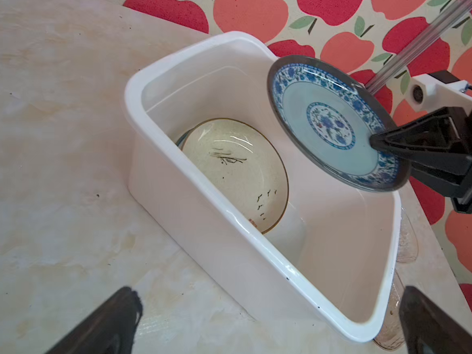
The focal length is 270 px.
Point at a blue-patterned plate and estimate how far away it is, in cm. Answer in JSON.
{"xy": [328, 113], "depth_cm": 26.8}
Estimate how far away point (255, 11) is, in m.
0.639
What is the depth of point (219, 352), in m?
0.337
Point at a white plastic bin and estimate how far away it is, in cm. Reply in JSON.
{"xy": [210, 84], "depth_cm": 39.6}
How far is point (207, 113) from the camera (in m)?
0.438
